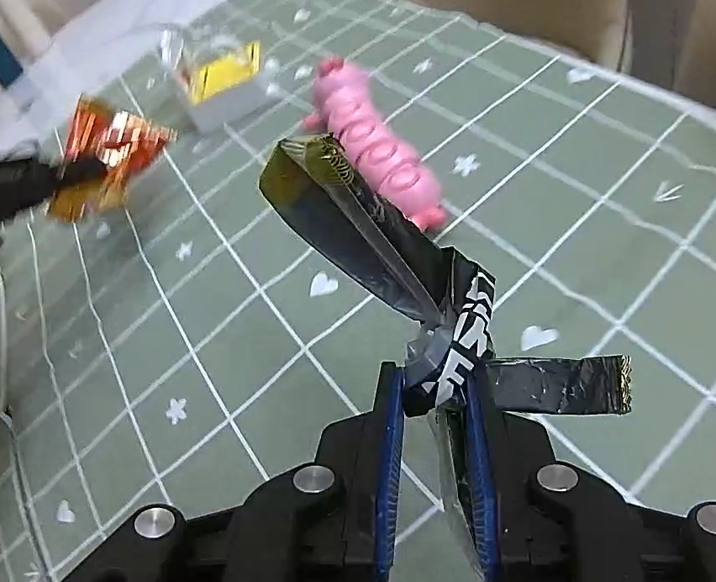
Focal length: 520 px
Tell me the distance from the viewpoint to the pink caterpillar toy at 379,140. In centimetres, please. 26.8 centimetres
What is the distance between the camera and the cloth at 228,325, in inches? 10.5 inches
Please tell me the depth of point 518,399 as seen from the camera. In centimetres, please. 11.2 centimetres
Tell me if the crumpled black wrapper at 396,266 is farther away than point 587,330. nope
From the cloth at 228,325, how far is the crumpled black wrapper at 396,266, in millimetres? 172 millimetres
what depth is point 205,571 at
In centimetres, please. 6.8 centimetres
